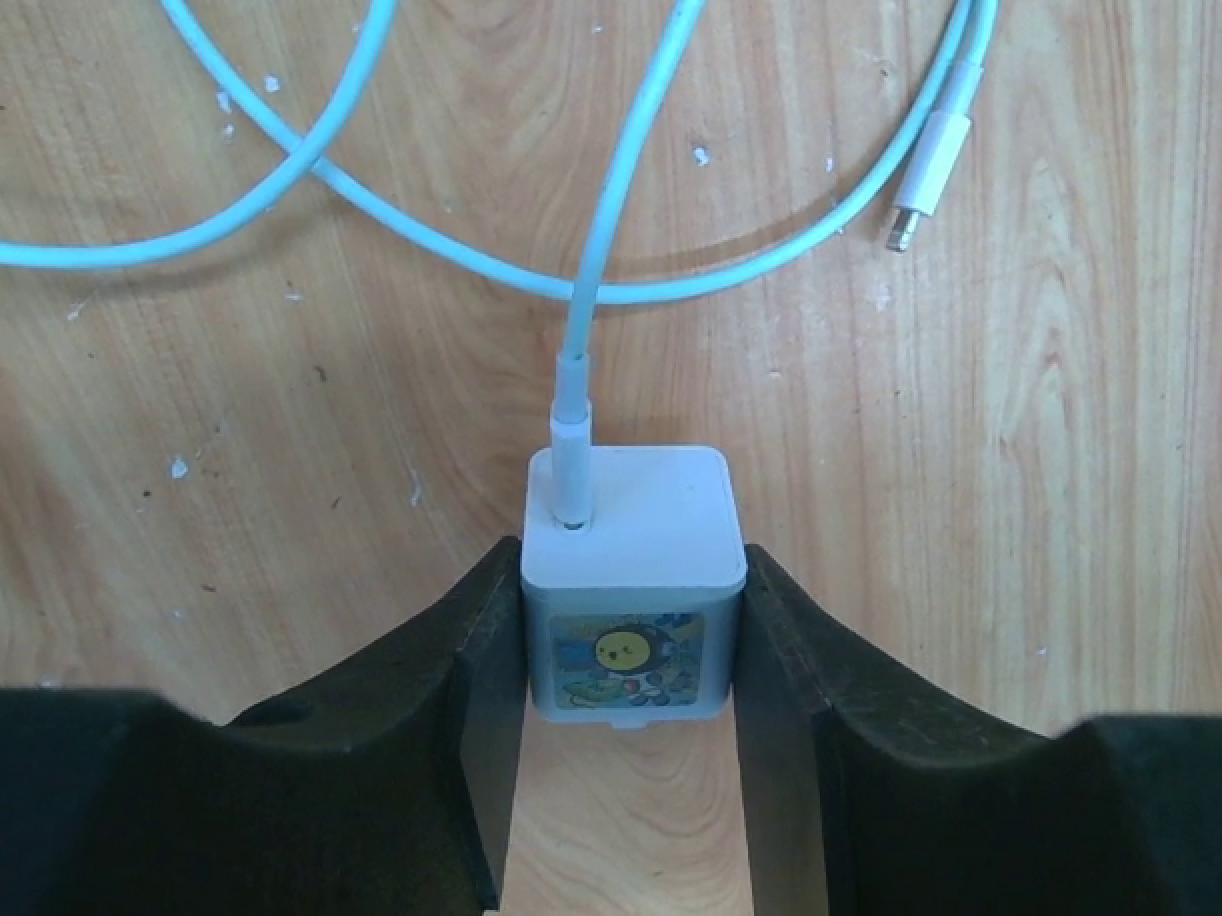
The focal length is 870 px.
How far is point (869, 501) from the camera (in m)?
0.164
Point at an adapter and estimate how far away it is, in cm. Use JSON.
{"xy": [635, 577], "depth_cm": 11.9}
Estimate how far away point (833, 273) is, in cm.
14.8
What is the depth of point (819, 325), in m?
0.151
